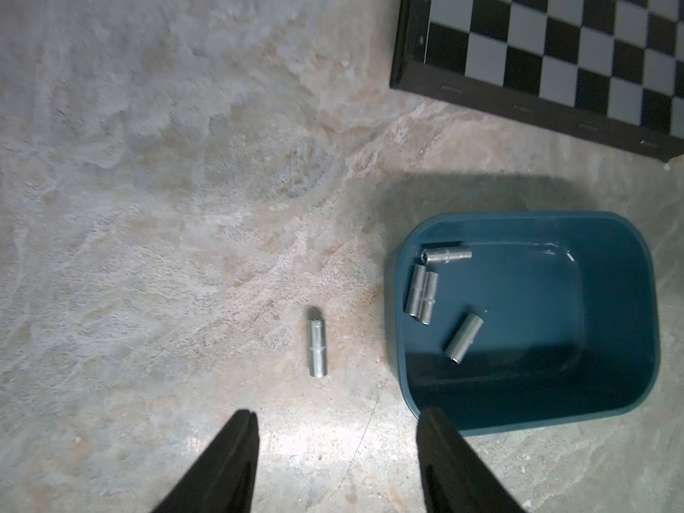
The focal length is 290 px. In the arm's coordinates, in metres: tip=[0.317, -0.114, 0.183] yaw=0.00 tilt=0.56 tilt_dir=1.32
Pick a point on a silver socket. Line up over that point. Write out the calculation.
Silver socket: at (461, 343)
Spot straight below the gripper: (310, 335)
Error right in the picture: about 0.147 m
Error up in the picture: about -0.012 m
Picture right, in the arm's axes = (cos(yaw), sin(yaw)) = (cos(0.00), sin(0.00)) = (1.000, 0.000)
Picture up, in the arm's axes = (-sin(yaw), cos(yaw)) = (0.000, 1.000)
Move = error right * picture right + error up * picture up = 0.147 * (1.000, 0.000) + (-0.012) * (0.000, 1.000) = (0.147, -0.012) m
Goal = tip + move = (0.317, -0.114) + (0.147, -0.012) = (0.464, -0.126) m
Distance to move = sqrt(0.147^2 + (-0.012)^2) = 0.147 m
Lined up before moving (within 0.02 m)? 0.147 >= 0.02, so no
